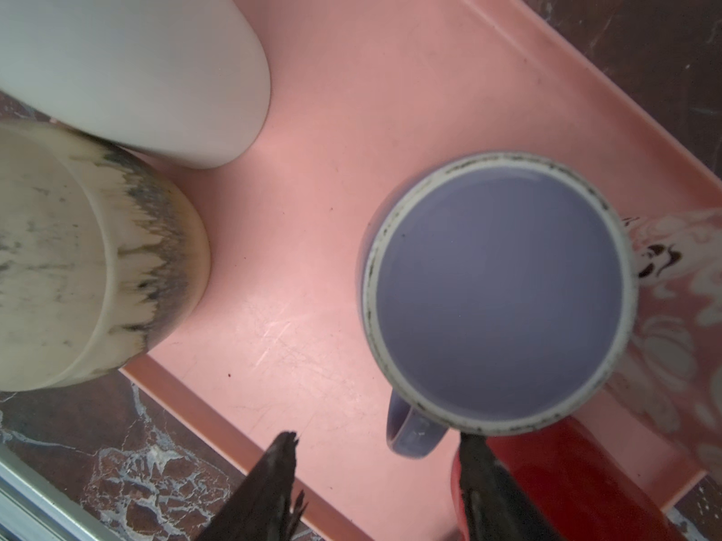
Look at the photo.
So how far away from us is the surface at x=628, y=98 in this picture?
roughly 13.7 cm
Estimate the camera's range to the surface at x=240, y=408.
roughly 18.9 cm
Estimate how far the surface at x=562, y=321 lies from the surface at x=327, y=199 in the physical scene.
roughly 12.5 cm
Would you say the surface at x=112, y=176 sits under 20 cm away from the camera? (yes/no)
yes
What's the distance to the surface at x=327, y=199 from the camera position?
roughly 16.9 cm
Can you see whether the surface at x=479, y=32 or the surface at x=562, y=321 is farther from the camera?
the surface at x=479, y=32
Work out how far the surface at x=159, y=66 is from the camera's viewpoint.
roughly 10.6 cm
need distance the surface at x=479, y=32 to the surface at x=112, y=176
roughly 17.6 cm
